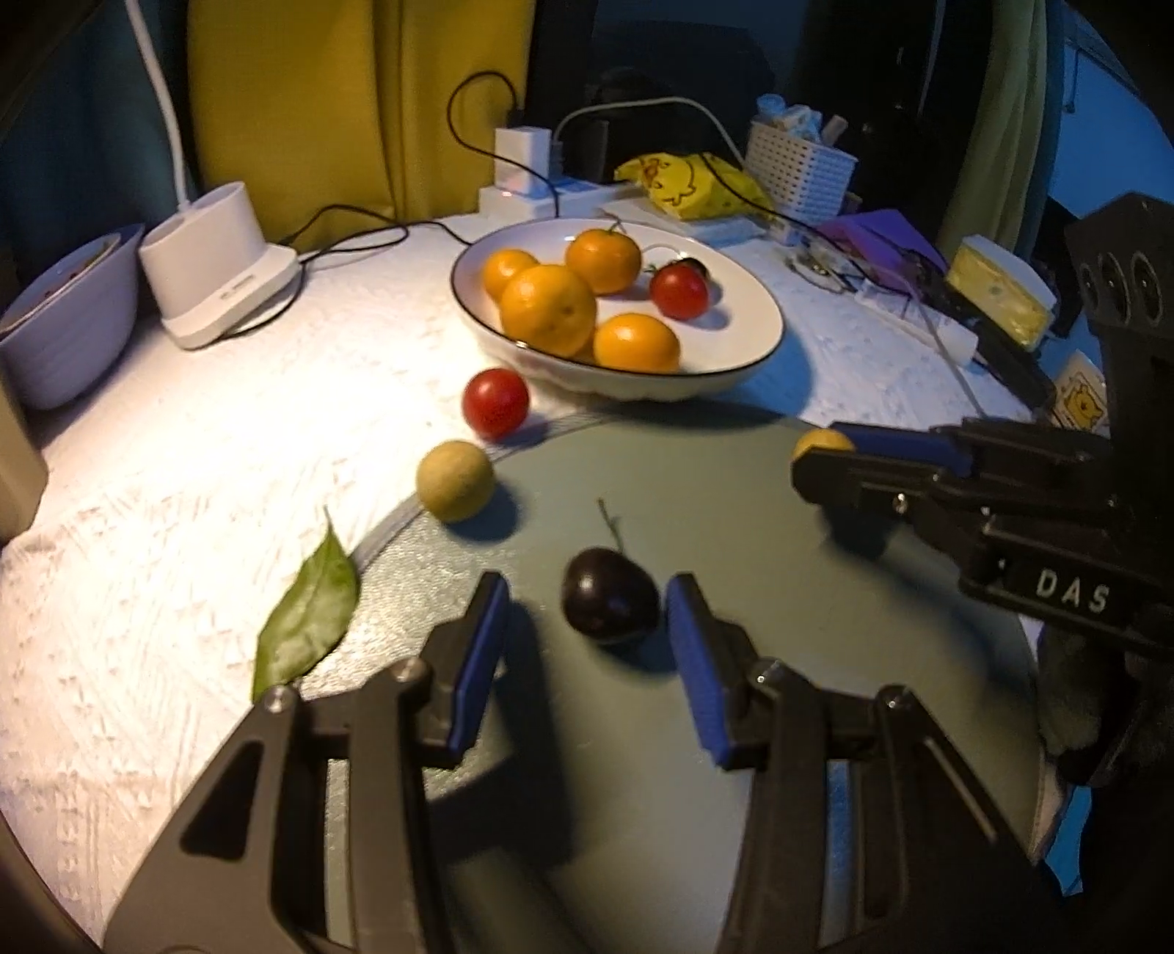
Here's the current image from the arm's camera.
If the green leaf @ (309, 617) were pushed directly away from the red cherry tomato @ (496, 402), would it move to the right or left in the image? left
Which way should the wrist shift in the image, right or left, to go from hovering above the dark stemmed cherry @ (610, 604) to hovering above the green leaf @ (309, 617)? left
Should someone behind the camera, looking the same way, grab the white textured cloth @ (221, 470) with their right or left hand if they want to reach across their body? right
